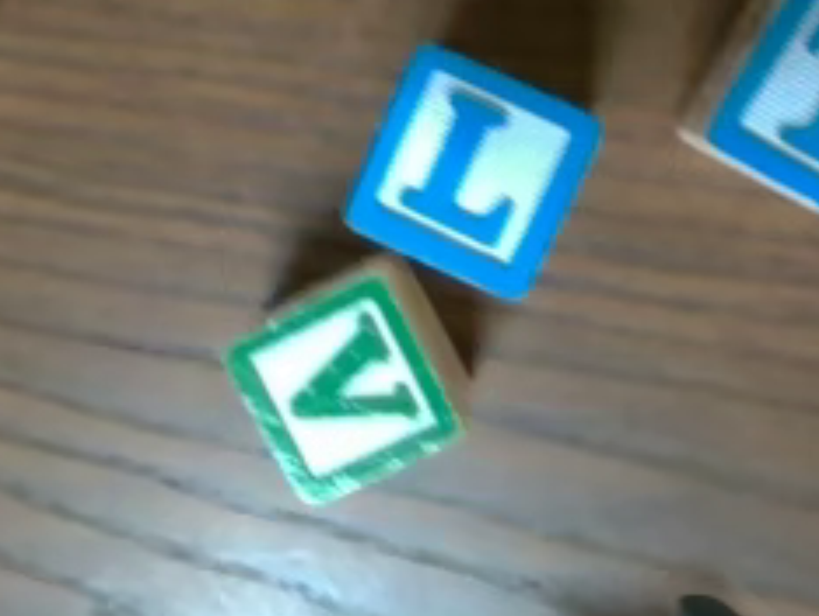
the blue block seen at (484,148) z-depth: 16.9 cm.
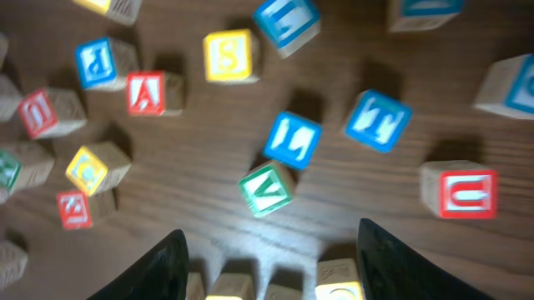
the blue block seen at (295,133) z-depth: 17.6 cm.
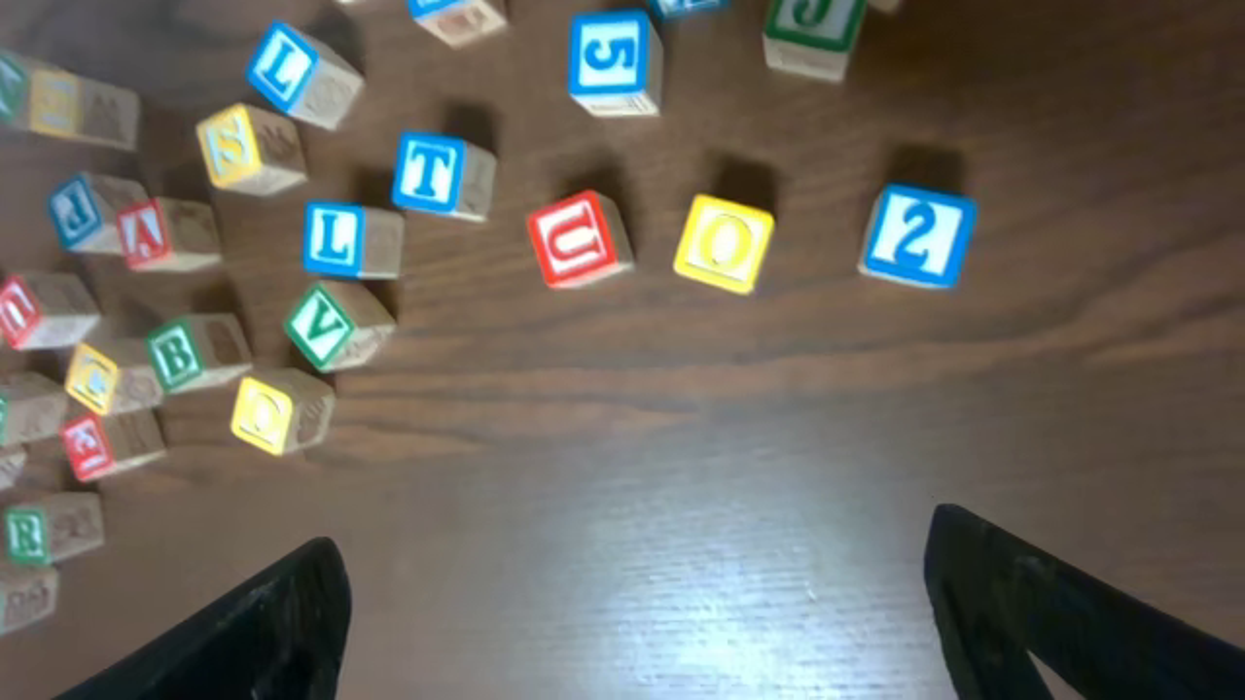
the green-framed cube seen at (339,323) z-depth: 27.6 cm.
